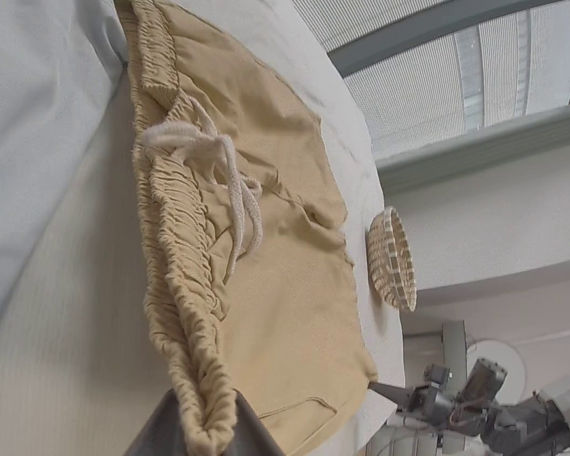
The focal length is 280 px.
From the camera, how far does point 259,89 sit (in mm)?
271

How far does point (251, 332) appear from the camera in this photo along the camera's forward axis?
20.8 cm

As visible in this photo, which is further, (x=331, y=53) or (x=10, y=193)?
(x=331, y=53)

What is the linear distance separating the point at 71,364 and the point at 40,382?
0.018 metres

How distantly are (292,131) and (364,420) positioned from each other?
0.559 metres

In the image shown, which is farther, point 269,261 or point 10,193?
point 269,261

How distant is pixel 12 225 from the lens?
0.254ft

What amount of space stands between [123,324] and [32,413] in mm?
68

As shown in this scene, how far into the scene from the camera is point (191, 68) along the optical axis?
0.585ft

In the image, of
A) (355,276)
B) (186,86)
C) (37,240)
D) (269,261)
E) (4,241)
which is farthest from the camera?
(355,276)

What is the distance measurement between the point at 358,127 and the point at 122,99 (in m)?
1.181

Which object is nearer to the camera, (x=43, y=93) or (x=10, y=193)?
(x=10, y=193)

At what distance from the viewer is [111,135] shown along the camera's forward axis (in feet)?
0.505

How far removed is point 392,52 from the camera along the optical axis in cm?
127.6

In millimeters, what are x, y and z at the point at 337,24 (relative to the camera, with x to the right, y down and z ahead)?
(311, -981, 1251)

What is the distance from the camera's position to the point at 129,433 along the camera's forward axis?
0.387 ft

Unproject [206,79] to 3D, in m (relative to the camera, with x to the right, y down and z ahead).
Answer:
(-0.053, -0.113, 0.193)

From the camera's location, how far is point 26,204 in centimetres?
8.6

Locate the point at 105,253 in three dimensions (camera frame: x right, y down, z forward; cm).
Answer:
(-9.8, 1.4, 13.4)

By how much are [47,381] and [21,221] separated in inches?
3.07

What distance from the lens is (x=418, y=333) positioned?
2.311m

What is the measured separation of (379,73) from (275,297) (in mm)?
1521

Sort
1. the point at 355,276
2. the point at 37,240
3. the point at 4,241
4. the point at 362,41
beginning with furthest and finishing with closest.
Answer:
the point at 362,41 > the point at 355,276 > the point at 37,240 > the point at 4,241
